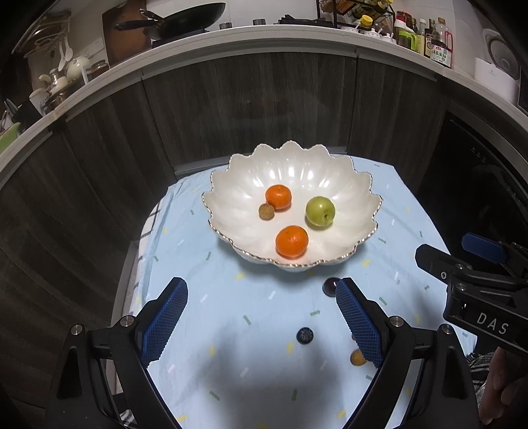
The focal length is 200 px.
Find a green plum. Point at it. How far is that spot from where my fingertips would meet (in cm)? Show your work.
Where the fingertips would meet: at (261, 277), depth ≈ 13.1 cm
Green plum: at (319, 207), depth ≈ 30.2 cm
Ahead = object depth - fingertip depth = 30.2 - 13.1 = 17.1 cm
Right of the fingertips ≈ 9.0 cm
Down from the fingertips ≈ -6.0 cm
Total distance = sqrt(ahead^2 + right^2 + down^2) = sqrt(17.1^2 + 9.0^2 + (-6.0)^2) = 20.2 cm
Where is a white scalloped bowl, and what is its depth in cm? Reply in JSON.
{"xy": [310, 172], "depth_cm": 39.5}
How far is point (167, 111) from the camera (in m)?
0.459
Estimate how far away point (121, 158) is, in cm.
53.6
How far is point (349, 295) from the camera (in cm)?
9.0
